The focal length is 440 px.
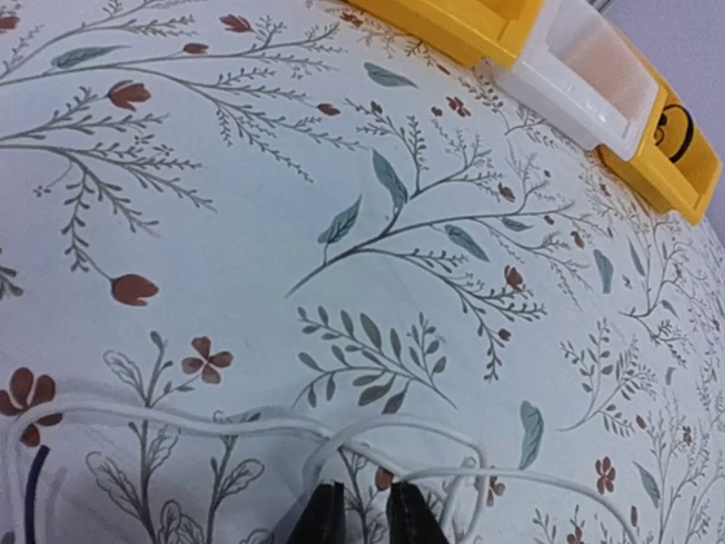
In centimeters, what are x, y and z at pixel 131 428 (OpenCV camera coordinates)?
(-5.2, 3.5, 8.6)

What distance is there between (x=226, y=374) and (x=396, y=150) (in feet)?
0.390

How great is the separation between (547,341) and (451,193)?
0.075m

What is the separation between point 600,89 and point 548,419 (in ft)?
0.951

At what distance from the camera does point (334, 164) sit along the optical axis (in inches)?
6.23

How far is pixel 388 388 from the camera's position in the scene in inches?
4.89

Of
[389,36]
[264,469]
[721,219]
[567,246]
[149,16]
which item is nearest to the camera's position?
[264,469]

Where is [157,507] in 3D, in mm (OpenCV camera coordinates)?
(-45, 51, 80)

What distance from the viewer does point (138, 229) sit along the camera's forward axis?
0.110m

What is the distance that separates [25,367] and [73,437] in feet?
0.065

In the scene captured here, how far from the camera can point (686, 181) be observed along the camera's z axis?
0.301m

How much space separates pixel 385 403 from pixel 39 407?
9.1 cm

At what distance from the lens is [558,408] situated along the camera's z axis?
0.507ft

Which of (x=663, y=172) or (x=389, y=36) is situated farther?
(x=663, y=172)

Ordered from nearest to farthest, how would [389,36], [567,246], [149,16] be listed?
[149,16] < [567,246] < [389,36]

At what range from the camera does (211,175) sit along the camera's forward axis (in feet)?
0.427

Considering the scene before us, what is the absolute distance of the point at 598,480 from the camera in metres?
0.147

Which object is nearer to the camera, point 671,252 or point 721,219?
point 671,252

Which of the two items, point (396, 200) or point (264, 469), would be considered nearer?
point (264, 469)

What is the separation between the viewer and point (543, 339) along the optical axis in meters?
0.169

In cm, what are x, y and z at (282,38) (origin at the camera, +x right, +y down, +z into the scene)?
(-3.8, -11.1, 18.7)

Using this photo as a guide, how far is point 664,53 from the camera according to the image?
1.708 ft

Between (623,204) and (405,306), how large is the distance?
9.99 inches
